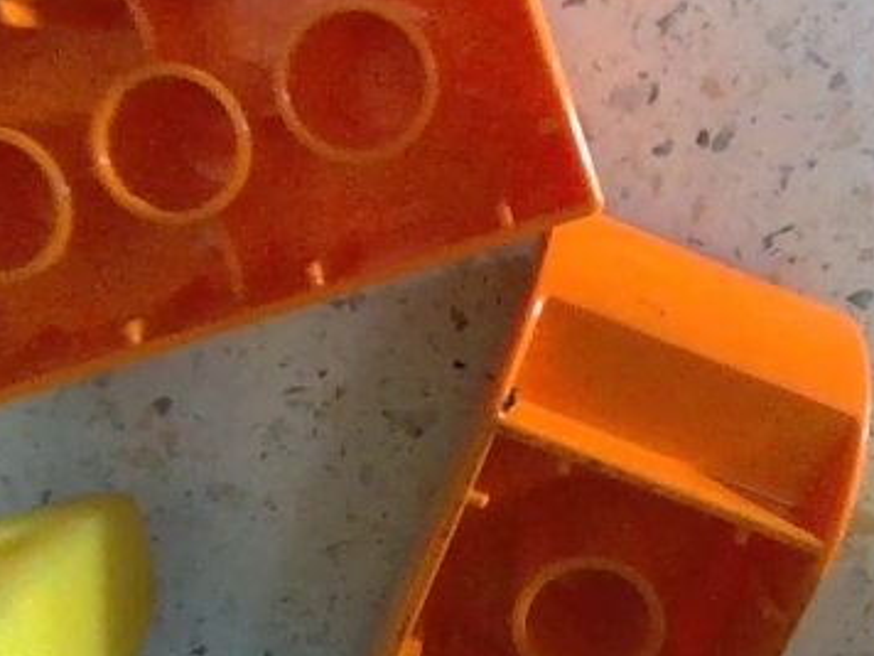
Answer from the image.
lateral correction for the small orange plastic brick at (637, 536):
Right.
